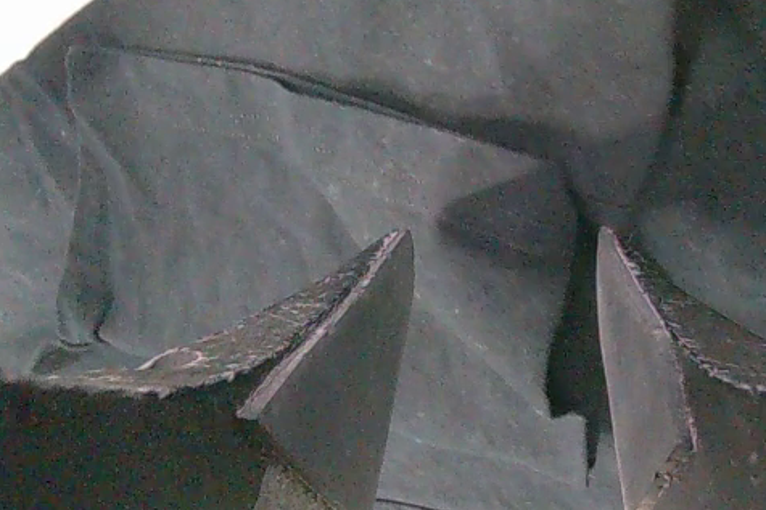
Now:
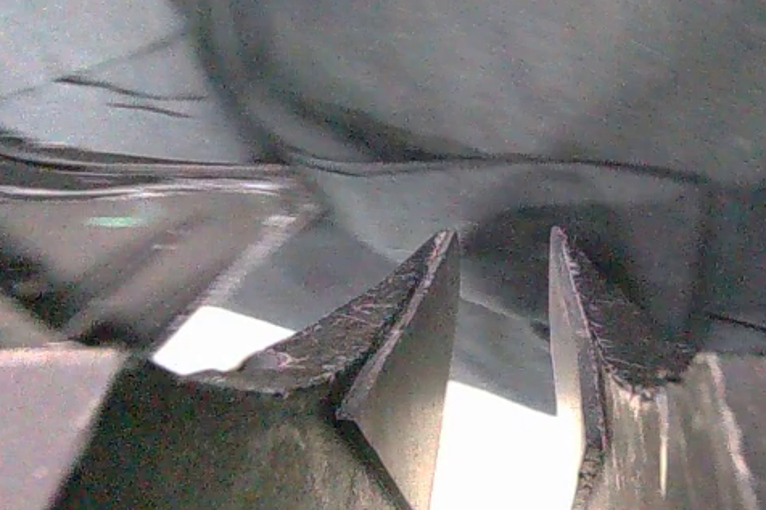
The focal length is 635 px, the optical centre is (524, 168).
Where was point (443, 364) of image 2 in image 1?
on the gripper
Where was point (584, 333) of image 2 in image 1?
on the gripper
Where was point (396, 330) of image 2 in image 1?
on the gripper
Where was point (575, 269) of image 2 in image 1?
on the gripper
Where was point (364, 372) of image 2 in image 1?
on the gripper
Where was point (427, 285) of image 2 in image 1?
on the gripper
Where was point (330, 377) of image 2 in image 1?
on the gripper
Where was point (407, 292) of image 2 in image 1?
on the gripper
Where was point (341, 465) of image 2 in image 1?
on the gripper
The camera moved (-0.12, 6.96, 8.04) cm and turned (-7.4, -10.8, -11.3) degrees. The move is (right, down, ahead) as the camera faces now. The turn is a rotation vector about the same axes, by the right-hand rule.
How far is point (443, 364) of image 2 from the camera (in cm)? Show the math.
Same point in image 1: it moves with the camera, so can't triangulate
Estimated depth: about 12.6 cm
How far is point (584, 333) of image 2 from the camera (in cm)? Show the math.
Same point in image 1: it moves with the camera, so can't triangulate
Estimated depth: about 8.8 cm
